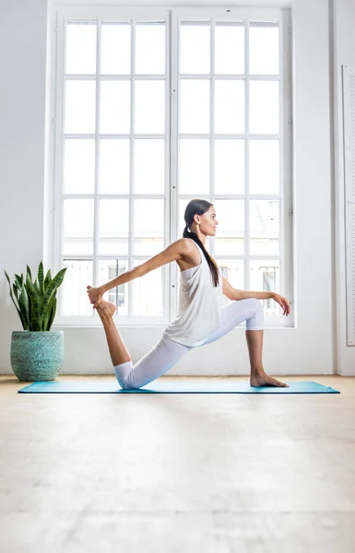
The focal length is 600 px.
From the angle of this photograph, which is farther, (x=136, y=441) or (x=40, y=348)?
(x=40, y=348)

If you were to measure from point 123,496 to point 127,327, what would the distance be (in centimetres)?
312

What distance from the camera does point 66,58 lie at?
4.80 metres

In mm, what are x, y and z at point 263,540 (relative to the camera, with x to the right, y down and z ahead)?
(155, 479, 1089)

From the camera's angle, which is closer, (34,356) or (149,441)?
(149,441)

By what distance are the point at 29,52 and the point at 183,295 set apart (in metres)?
2.46

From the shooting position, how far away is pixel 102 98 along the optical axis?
4766mm

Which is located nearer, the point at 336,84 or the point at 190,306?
the point at 190,306

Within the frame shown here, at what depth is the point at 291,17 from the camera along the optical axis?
15.6 ft

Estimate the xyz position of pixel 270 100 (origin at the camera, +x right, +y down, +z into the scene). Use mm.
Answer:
(743, -1401, 4793)

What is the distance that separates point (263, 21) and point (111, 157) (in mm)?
1641

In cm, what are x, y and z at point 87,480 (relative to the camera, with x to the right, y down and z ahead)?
(-23, 51, 150)

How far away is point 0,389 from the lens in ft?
11.6

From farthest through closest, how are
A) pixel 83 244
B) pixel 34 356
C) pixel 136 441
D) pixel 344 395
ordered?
pixel 83 244, pixel 34 356, pixel 344 395, pixel 136 441

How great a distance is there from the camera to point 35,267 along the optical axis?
14.8 ft

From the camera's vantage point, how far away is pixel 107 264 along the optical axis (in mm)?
4695

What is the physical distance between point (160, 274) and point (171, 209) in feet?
1.67

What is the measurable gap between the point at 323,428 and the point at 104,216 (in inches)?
114

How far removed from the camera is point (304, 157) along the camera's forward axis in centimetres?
462

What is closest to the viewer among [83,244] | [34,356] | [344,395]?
[344,395]

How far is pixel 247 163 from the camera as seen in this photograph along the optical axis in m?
4.71

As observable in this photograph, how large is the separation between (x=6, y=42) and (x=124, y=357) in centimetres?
277

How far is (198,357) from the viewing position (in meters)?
4.45
